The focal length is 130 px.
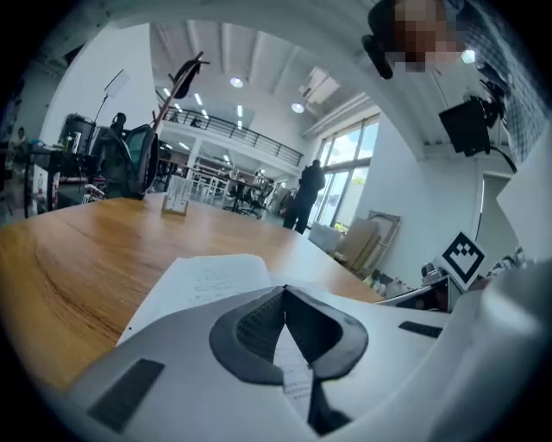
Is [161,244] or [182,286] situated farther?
[161,244]

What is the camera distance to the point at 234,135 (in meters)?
5.24

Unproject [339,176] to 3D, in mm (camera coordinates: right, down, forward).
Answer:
(1968, -1518, 4067)

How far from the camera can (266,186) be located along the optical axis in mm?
3255

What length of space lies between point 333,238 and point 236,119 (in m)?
6.42

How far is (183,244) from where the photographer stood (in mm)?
269

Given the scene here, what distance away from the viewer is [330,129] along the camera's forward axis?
175.09 inches

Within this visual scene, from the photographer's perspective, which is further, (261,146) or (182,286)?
(261,146)

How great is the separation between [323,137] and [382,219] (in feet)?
15.34

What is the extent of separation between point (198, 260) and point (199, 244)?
0.08 meters

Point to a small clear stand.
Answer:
(174, 203)

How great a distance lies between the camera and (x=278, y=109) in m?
4.95

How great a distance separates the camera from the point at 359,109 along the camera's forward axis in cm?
300.6

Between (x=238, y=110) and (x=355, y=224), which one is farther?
(x=238, y=110)

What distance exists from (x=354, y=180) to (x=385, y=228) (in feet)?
6.22

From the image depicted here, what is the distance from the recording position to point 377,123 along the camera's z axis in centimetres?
283.8

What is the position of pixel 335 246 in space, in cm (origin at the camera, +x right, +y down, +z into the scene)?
(120.3, 54.9, 271.4)

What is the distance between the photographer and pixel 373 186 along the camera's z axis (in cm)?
254.9
